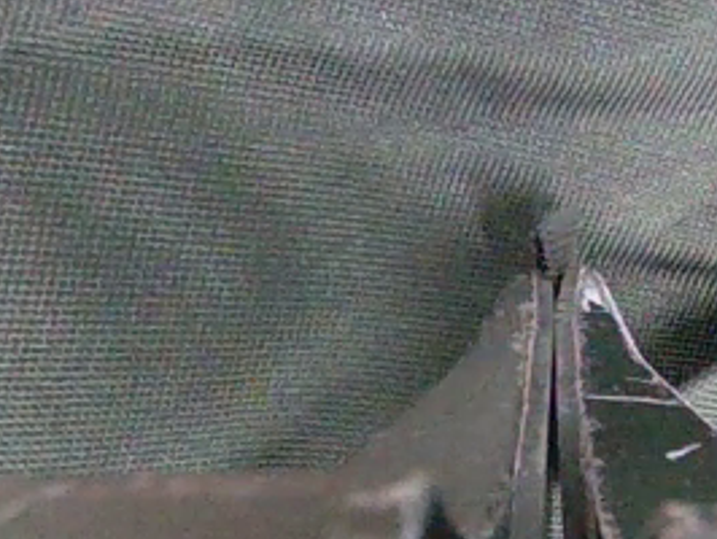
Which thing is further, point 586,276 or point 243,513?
point 586,276

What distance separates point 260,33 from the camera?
0.432 ft

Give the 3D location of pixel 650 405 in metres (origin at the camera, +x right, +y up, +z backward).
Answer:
(0.026, -0.012, -0.094)

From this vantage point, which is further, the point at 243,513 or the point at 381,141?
the point at 381,141

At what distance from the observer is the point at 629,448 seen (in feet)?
0.275

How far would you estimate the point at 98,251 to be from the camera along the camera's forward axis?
0.459 ft

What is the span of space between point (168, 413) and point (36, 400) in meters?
0.016

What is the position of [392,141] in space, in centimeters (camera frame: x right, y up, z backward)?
(0.5, 1.7, -13.8)

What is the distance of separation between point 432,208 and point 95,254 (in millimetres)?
43

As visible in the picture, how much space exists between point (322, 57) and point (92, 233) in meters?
0.036

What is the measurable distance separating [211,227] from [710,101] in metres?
0.069

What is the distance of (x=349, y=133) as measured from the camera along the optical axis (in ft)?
0.451

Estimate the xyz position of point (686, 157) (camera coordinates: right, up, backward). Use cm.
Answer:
(4.5, 1.5, -14.1)

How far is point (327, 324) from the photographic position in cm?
14.6

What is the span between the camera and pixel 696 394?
5.69 inches

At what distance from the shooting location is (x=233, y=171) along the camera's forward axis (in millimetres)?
138

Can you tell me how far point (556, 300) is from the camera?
0.133 metres

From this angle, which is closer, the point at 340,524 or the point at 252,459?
the point at 340,524

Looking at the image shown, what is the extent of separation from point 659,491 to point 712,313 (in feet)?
0.265

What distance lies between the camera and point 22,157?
13.5 centimetres

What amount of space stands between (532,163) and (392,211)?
20 mm
